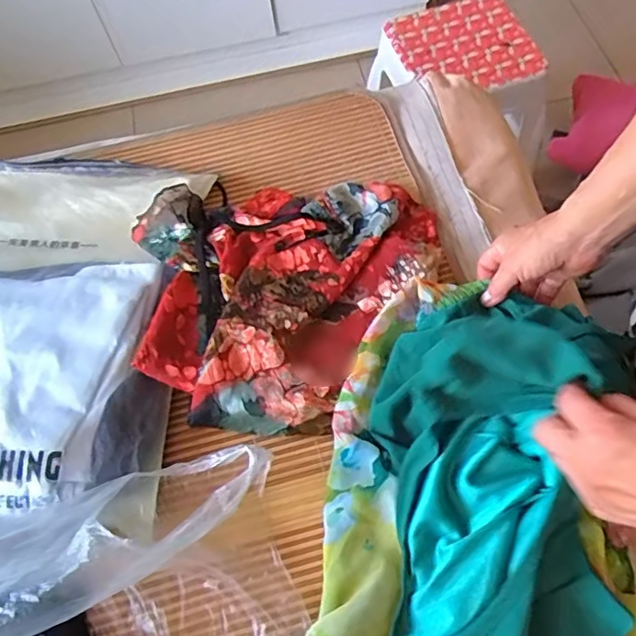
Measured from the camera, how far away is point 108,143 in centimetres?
67.8

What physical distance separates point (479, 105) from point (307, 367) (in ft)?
1.320

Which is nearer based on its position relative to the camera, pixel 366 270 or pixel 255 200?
pixel 366 270

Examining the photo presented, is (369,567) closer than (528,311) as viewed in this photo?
Yes

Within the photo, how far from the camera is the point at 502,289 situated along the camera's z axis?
481 mm

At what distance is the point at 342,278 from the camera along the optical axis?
527 millimetres

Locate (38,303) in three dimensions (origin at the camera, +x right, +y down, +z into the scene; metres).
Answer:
(-0.281, -0.014, 0.543)

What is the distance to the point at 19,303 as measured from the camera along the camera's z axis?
542 mm

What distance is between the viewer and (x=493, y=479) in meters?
0.427

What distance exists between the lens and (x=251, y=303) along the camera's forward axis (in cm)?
51.6

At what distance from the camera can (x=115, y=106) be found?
141.2 centimetres

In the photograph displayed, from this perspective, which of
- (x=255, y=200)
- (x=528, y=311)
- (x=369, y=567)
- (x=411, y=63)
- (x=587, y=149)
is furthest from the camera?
(x=587, y=149)

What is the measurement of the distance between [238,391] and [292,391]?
0.050 m

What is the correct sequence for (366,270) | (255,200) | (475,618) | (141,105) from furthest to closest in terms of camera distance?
1. (141,105)
2. (255,200)
3. (366,270)
4. (475,618)

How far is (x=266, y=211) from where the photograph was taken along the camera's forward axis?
0.595m

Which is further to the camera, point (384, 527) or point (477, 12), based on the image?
point (477, 12)

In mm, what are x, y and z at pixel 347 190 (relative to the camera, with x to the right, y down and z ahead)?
(32, -135, 575)

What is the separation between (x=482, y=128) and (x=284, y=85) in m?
0.890

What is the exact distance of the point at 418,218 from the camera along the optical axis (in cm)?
58.6

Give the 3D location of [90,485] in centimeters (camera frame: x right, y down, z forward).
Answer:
(-19.5, 14.4, 46.3)

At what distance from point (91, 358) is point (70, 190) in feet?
0.783

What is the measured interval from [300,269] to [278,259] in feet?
0.079

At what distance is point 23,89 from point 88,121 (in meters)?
0.173
